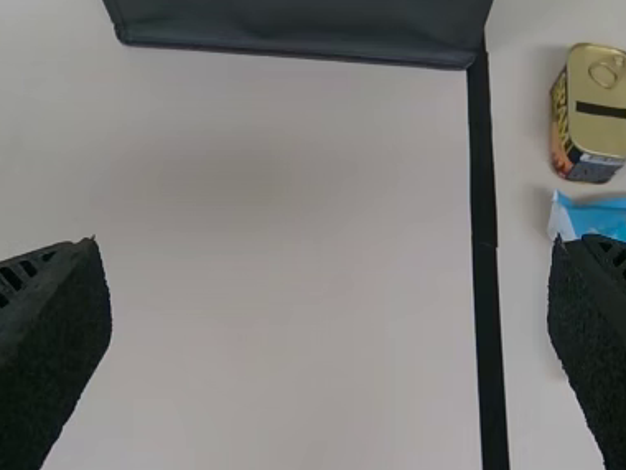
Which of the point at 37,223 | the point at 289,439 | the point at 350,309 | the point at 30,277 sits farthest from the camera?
the point at 37,223

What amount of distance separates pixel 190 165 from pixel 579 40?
34.5 cm

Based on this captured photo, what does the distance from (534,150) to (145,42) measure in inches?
12.73

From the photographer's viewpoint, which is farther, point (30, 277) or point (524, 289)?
point (524, 289)

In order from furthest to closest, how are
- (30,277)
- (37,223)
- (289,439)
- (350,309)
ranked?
(37,223) → (350,309) → (289,439) → (30,277)

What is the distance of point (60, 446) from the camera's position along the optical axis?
41.7 centimetres

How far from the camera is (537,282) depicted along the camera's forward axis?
0.452 metres

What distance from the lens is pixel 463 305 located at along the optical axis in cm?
44.6

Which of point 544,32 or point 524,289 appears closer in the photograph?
point 524,289

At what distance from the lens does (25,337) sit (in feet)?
0.293

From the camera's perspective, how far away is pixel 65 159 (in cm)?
49.7

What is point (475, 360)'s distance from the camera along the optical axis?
1.417ft

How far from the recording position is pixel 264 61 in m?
0.529

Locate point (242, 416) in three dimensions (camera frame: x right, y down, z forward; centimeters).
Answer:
(-4.3, 11.5, 42.2)

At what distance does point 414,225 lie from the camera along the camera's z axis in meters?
0.471

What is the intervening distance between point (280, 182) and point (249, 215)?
0.035 meters

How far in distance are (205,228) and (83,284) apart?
368 mm

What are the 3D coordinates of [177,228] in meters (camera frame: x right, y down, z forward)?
(-0.096, -0.005, 0.474)

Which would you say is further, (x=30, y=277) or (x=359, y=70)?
(x=359, y=70)

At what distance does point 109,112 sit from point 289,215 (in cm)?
16.4

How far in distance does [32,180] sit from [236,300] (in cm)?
17.9

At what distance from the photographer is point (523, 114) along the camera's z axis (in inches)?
19.96

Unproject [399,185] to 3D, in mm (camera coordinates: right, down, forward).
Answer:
(66, -37, 484)
